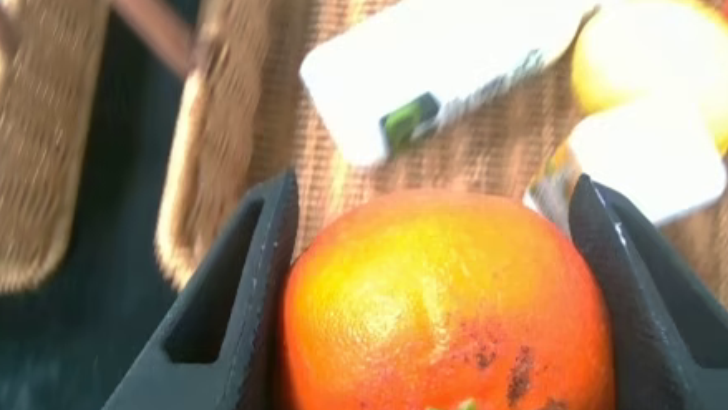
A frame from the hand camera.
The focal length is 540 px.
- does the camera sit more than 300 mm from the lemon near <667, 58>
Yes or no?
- No
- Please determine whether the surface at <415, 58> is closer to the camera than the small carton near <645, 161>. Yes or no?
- No
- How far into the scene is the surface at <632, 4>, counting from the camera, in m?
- 0.220 m
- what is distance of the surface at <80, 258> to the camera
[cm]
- 27.4 cm
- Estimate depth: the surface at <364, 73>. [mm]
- 222 mm
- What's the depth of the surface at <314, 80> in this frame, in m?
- 0.228 m
